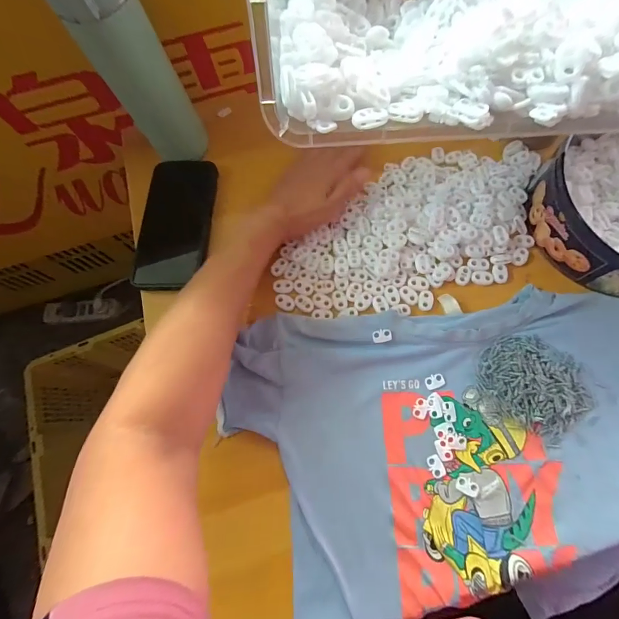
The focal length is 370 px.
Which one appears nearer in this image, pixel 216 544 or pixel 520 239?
pixel 216 544

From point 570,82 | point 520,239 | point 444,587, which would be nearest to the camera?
point 570,82

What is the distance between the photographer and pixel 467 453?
34.2 cm

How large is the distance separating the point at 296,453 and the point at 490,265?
0.278 metres

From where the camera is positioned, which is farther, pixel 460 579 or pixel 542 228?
pixel 542 228

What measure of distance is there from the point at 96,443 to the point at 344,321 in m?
0.225

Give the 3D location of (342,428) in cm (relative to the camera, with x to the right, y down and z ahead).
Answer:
(3.4, 11.2, 35.8)

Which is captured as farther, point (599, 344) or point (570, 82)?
point (599, 344)

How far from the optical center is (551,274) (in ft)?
1.247

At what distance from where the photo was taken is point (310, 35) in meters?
0.206

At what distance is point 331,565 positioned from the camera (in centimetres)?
33.0

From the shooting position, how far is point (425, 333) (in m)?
0.362

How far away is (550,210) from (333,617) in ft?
1.367

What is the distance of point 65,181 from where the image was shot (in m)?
0.547

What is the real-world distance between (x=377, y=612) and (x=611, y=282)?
36.6 cm

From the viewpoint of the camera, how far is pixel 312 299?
1.296 ft

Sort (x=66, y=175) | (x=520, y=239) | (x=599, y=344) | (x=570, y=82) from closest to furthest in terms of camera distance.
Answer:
(x=570, y=82) < (x=599, y=344) < (x=520, y=239) < (x=66, y=175)

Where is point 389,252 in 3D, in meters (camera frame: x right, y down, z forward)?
(0.089, -0.063, 0.390)

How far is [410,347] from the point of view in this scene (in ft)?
1.195

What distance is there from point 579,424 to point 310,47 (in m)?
0.387

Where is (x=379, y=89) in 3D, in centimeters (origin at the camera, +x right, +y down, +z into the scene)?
(4.2, -13.2, 20.7)

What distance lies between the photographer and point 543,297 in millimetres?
362

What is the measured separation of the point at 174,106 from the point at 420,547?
1.641ft
